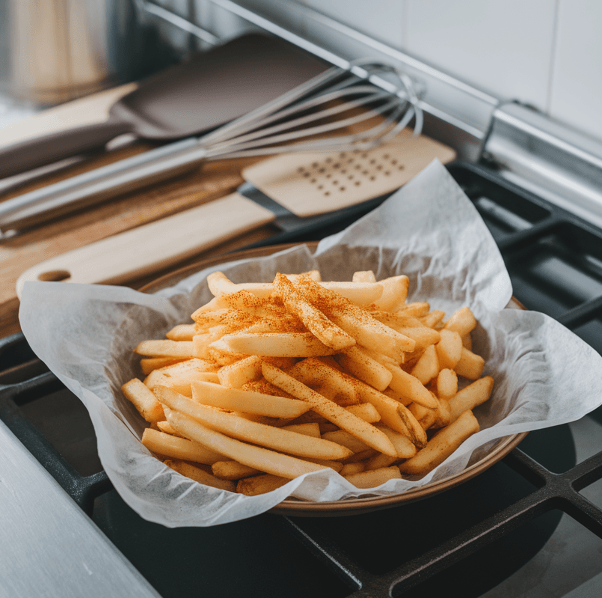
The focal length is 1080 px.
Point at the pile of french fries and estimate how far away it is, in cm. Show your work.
Pixel: (310, 385)
Edge pixels: (125, 394), (490, 379)
Apparent size = sqrt((490 - 125)^2 + (394 - 379)^2) = 365 px
Physical size: about 21.2 cm
Distance = focal length * physical size / apparent size = 1080 * 21.2 / 365 = 62.7 cm
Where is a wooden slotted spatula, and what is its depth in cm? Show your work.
Pixel: (250, 209)
Edge pixels: (16, 287), (447, 147)
Apparent size = sqrt((447 - 16)^2 + (287 - 147)^2) = 453 px
Physical size: about 35.6 cm
Distance = focal length * physical size / apparent size = 1080 * 35.6 / 453 = 84.9 cm
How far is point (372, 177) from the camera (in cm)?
87.7
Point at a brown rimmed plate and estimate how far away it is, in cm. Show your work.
Pixel: (349, 502)
Edge pixels: (188, 266), (421, 499)
Apparent size = sqrt((421 - 188)^2 + (499 - 266)^2) = 330 px
Physical size: about 17.7 cm
Distance = focal length * physical size / apparent size = 1080 * 17.7 / 330 = 57.9 cm
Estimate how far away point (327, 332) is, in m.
0.611
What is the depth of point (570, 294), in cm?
77.5
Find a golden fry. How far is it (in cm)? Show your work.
Pixel: (441, 445)
Edge pixels: (402, 473), (475, 418)
Apparent size = sqrt((475 - 402)^2 + (473 - 418)^2) = 91 px
Physical size: about 5.3 cm
Distance = focal length * physical size / apparent size = 1080 * 5.3 / 91 = 62.9 cm
